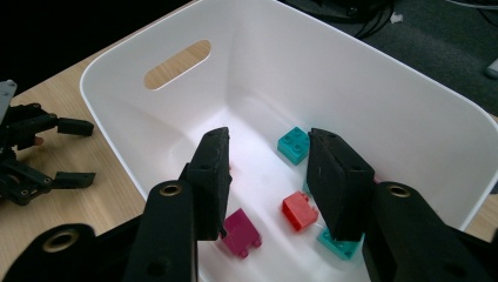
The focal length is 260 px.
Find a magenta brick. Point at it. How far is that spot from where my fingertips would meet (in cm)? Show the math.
Where the fingertips would meet: pixel (268, 155), depth ≈ 11.2 cm
Magenta brick: pixel (242, 233), depth ≈ 24.8 cm
Forward = object depth - fingertip depth = 24.8 - 11.2 = 13.6 cm
Right of the fingertips ≈ -1.5 cm
Down from the fingertips ≈ 8.3 cm
Total distance = √(forward² + right² + down²) = √(13.6² + (-1.5)² + 8.3²) = 16.0 cm
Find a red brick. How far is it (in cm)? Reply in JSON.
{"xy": [300, 210], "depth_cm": 25.1}
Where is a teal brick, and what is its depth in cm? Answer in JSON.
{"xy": [295, 145], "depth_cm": 28.6}
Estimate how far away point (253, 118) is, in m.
0.339
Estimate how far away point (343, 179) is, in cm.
7.4
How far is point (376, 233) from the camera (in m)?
0.067
